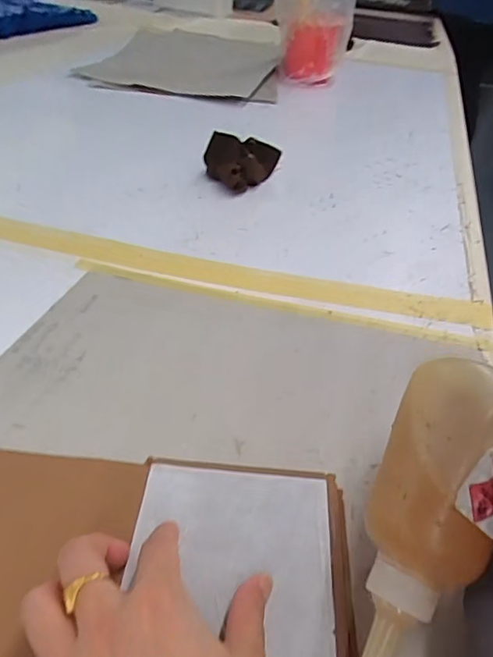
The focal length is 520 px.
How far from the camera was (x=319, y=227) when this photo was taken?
0.618m

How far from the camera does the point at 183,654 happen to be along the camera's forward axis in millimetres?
191

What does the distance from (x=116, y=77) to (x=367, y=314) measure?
2.665 feet

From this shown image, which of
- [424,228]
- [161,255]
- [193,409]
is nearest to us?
[193,409]

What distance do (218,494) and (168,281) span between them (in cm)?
24.4

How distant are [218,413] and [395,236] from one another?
1.129 feet

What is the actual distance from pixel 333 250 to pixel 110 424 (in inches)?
12.72

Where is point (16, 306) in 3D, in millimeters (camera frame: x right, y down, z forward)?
(-223, -22, 506)

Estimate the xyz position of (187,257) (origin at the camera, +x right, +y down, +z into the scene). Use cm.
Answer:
(-6.1, -7.3, 53.8)

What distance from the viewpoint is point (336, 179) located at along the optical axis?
1107 mm

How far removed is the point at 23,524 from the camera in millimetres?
295

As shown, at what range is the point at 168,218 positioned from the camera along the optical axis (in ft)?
1.954

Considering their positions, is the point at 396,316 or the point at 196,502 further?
the point at 396,316

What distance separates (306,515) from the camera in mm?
306

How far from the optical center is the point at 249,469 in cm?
33.4

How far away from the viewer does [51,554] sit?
0.284 m

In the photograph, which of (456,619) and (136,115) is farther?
(136,115)

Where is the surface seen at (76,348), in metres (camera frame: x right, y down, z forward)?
(-0.135, 0.016, 0.415)

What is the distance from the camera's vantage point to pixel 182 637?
0.650 ft

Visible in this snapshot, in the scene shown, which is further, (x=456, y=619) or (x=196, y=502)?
(x=196, y=502)

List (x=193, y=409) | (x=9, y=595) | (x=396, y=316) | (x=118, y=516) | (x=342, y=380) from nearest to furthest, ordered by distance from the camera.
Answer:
(x=9, y=595) → (x=118, y=516) → (x=193, y=409) → (x=342, y=380) → (x=396, y=316)

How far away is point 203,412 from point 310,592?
5.47 inches
